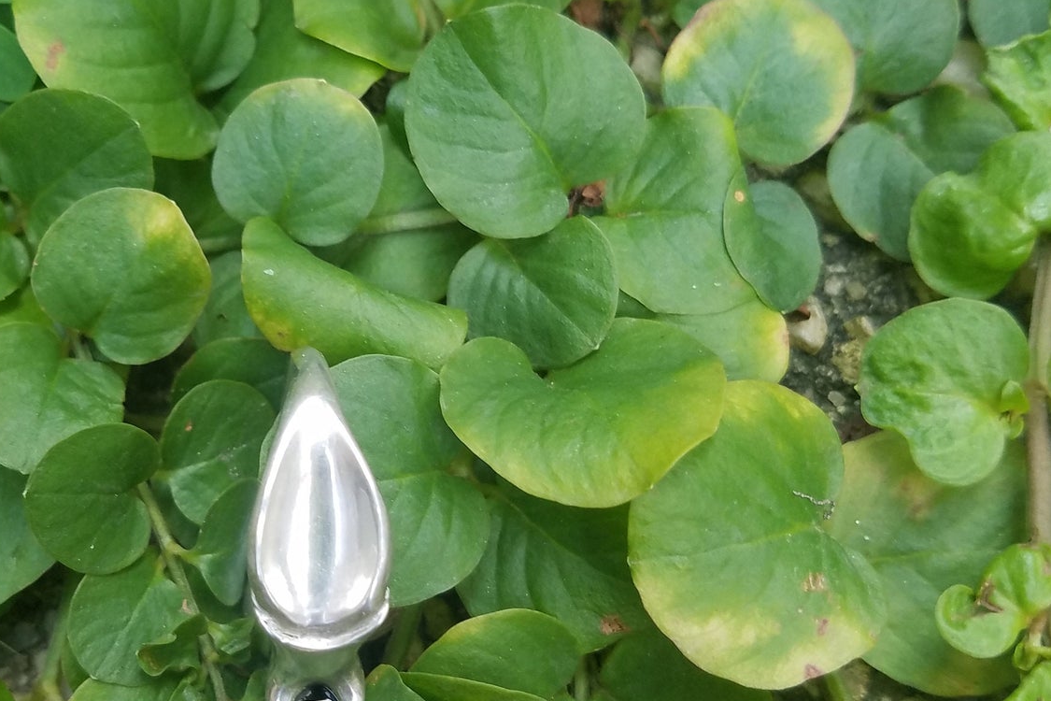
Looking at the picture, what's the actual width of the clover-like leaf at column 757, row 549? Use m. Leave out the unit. 0.016
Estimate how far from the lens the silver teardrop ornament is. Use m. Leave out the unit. 0.110
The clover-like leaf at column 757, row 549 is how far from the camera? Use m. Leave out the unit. 0.123
